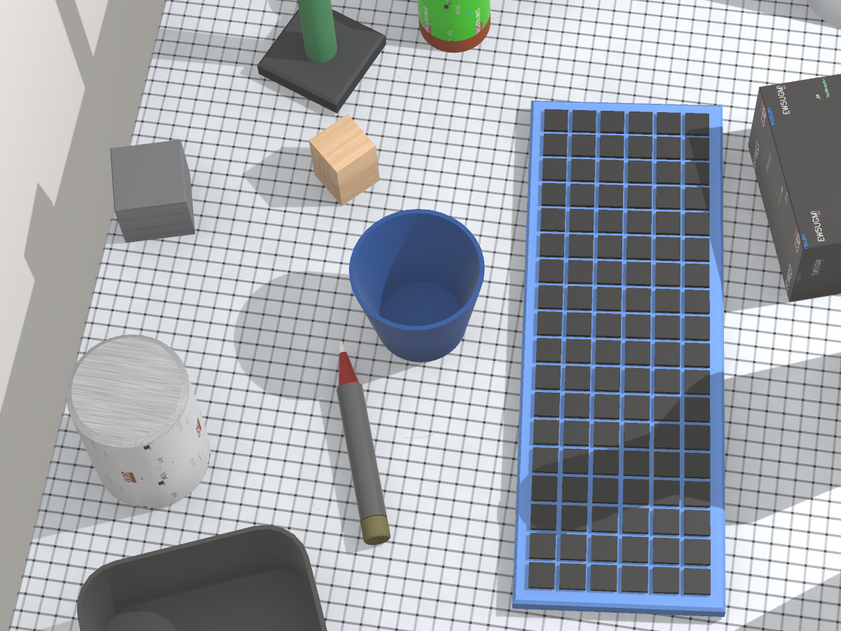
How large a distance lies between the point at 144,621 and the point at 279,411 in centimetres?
16.2

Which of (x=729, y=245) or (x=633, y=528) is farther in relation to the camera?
(x=729, y=245)

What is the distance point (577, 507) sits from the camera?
1.36 m

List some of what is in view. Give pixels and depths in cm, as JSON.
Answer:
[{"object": "can", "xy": [139, 420], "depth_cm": 129.5}, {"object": "block", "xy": [152, 191], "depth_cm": 143.4}]

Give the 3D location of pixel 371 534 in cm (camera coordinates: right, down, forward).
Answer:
(-3.1, 13.6, 135.8)

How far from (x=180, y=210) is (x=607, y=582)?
372 millimetres

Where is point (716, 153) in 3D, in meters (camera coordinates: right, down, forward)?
(0.199, -0.108, 1.467)

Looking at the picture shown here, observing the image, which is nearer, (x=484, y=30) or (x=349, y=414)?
(x=349, y=414)

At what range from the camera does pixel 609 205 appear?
145.0cm

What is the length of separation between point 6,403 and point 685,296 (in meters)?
0.46

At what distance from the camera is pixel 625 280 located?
1429mm

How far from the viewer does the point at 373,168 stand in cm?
146.6

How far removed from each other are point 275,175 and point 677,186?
0.27 meters

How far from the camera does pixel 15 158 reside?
143.7 cm

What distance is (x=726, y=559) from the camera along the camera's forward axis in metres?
1.36

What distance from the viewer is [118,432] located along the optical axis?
4.240 feet

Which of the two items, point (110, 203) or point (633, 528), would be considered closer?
point (633, 528)

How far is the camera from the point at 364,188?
4.849 ft
